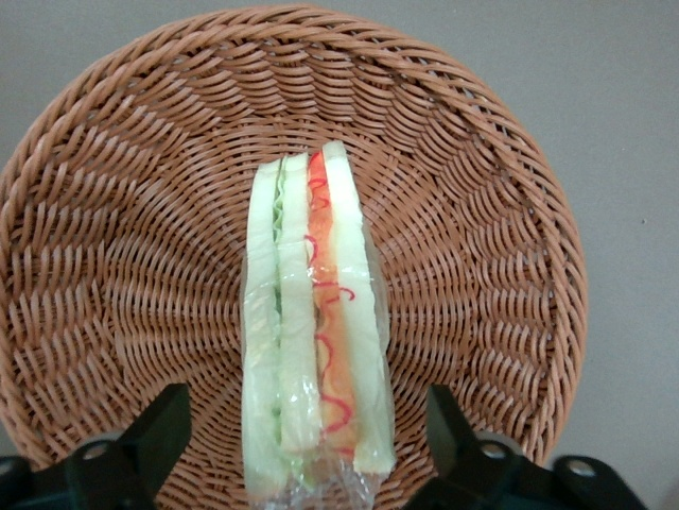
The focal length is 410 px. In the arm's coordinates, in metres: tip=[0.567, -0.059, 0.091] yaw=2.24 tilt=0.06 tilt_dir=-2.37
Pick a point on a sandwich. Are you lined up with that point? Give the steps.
Sandwich: pixel (313, 330)
Going straight down, the gripper lands at: (311, 392)
Offset right in the picture ≈ 0.003 m
Offset up in the picture ≈ 0.031 m
Picture right, in the arm's axes = (cos(yaw), sin(yaw)) = (cos(2.24), sin(2.24)) = (-0.620, 0.784)
Picture up, in the arm's axes = (-sin(yaw), cos(yaw)) = (-0.784, -0.620)
Move = offset right × picture right + offset up × picture up = 0.003 × (-0.620, 0.784) + 0.031 × (-0.784, -0.620) = (-0.026, -0.017) m
Goal = tip + move = (0.567, -0.059) + (-0.026, -0.017) = (0.541, -0.076) m
Distance to move = √((-0.026)² + (-0.017)²) = 0.031 m
Lined up (within 0.02 m)? 0.031 ≥ 0.02, so no
